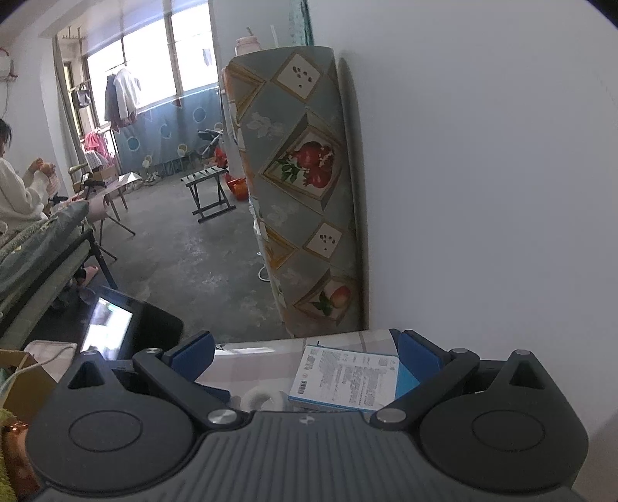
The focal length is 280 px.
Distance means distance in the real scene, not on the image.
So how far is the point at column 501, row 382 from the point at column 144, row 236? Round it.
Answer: 2.2 metres
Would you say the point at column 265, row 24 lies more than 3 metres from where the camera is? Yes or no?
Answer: no
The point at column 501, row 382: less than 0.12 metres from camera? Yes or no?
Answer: yes
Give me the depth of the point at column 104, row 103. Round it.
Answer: 2.4 metres
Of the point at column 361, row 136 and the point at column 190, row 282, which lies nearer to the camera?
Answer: the point at column 361, row 136
